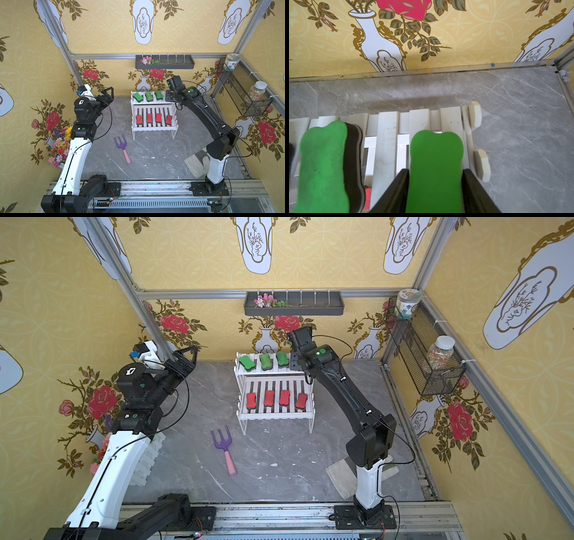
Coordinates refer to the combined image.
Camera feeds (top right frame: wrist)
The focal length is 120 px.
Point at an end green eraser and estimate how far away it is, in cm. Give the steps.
Position in the image: (435, 151)
Opposite edges: (410, 171), (461, 172)
Span in the image = √((461 - 410)² + (172 - 171)²) = 51 px
True span ≈ 3.7 cm
Depth = focal length · true span / span in the image = 120 · 3.7 / 51 = 8.7 cm
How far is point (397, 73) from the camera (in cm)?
49.5
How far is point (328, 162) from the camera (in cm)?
9.1
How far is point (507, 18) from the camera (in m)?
0.33
